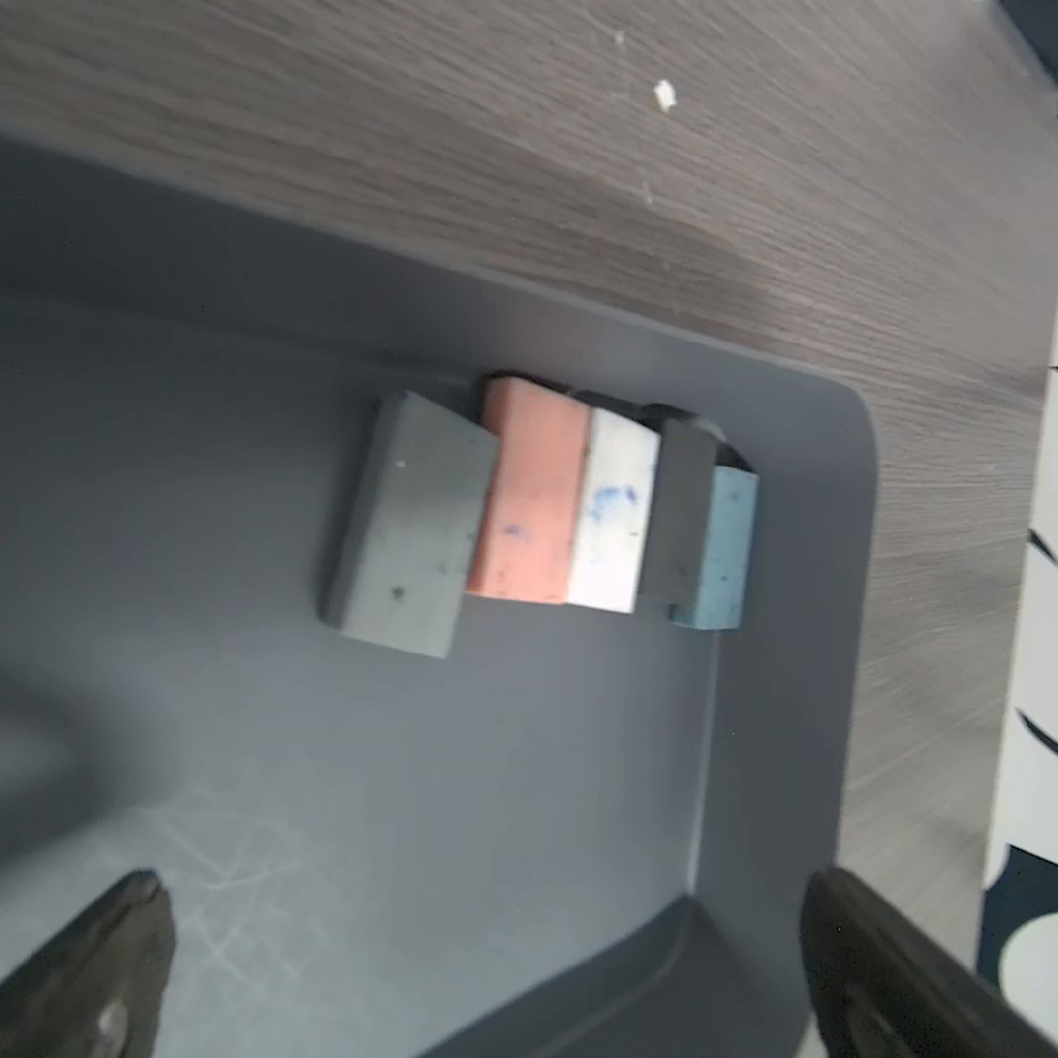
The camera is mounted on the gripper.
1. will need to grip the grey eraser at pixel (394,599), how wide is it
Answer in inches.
About 1.0 in
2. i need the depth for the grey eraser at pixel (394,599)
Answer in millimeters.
About 125 mm
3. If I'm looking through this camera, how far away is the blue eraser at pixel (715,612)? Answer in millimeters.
About 192 mm
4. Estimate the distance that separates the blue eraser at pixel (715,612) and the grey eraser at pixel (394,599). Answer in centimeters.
About 10.9 cm
